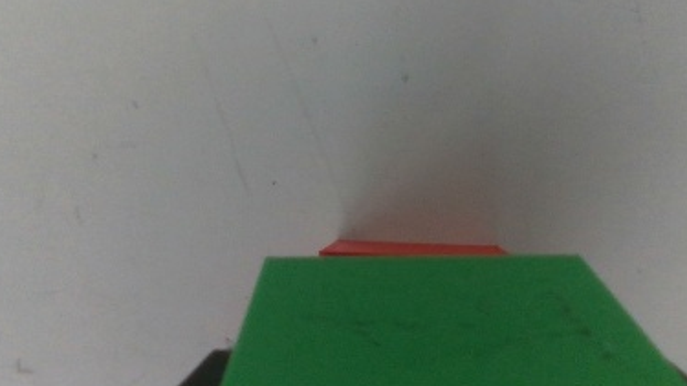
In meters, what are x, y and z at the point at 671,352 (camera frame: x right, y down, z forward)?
(0.098, 0.048, 0.244)

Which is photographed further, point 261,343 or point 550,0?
point 550,0

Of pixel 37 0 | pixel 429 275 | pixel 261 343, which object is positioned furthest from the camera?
pixel 37 0

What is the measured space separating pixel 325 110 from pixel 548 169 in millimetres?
69

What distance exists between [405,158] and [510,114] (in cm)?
3.4

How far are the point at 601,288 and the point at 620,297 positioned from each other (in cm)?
10.9

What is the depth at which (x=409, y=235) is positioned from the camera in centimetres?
24.6

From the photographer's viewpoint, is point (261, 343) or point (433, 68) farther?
point (433, 68)

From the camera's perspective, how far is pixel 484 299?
0.141 metres

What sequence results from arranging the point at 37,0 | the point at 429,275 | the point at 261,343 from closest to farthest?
the point at 261,343, the point at 429,275, the point at 37,0

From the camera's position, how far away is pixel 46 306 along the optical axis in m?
0.245

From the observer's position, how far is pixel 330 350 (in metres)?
0.119

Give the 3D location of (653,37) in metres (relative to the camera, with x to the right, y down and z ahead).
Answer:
(0.092, -0.046, 0.243)

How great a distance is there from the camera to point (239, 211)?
24.3 centimetres

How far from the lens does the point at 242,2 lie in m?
0.241

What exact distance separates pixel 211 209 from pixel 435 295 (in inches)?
4.53

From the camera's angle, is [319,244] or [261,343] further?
[319,244]

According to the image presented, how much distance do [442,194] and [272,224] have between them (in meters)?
0.051

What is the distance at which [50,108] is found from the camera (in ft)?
0.794

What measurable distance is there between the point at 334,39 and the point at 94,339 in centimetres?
11.2

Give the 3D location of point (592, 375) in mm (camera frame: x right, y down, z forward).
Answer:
(34, 25, 111)

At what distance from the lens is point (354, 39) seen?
24.4cm

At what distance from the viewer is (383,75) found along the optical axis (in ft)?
0.802
